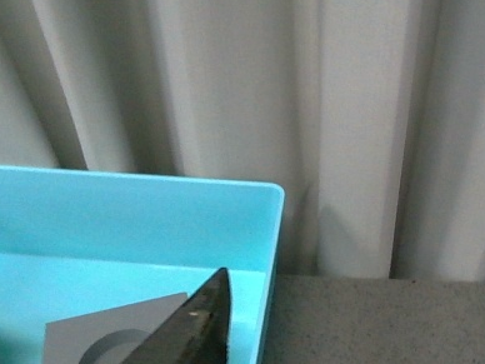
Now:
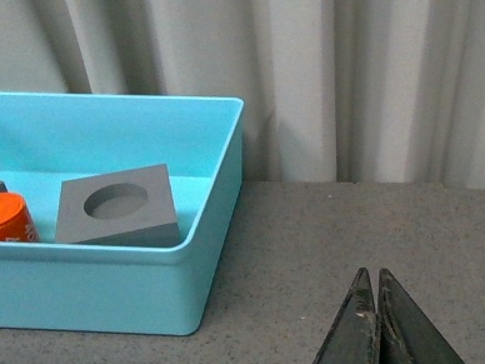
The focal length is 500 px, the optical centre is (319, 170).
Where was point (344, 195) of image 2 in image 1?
[403, 302]
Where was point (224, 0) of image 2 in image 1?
[265, 62]
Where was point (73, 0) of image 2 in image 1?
[63, 61]
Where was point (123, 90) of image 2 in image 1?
[127, 161]
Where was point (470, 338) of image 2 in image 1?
out of view
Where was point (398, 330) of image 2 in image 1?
on the gripper
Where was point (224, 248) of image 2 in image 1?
out of view
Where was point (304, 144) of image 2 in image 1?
[355, 236]
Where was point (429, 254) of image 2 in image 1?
out of view
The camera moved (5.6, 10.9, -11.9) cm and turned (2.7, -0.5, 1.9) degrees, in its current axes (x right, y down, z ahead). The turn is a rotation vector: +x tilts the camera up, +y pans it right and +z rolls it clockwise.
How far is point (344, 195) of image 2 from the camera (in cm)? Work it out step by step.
Match in image 1: (403, 302)
Lens distortion: small
Corrected for the turn = (403, 302) rotated by (-2.7, 0.5, -1.9) degrees = (413, 325)
Shift in y = 325 - 195 = 130 px
Pixels from centre = 325 - 170 = 155 px
Depth = (focal length * move down - pixels from centre * move ahead) / shift = (500 * 10.9 - 155 * (-11.9)) / 130 = (5450 - (-1844.5)) / 130 = 7294.5 / 130 = 56.1 cm
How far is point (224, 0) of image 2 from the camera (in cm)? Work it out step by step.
Match in image 1: (265, 62)
Lens distortion: small
Corrected for the turn = (265, 62) rotated by (-2.7, 0.5, -1.9) degrees = (267, 88)
Shift in y = 88 - 0 = 88 px
Pixels from centre = 88 - 170 = -82 px
Depth = (focal length * move down - pixels from centre * move ahead) / shift = (500 * 10.9 - (-82) * (-11.9)) / 88 = (5450 - 975.8) / 88 = 4474.2 / 88 = 50.8 cm
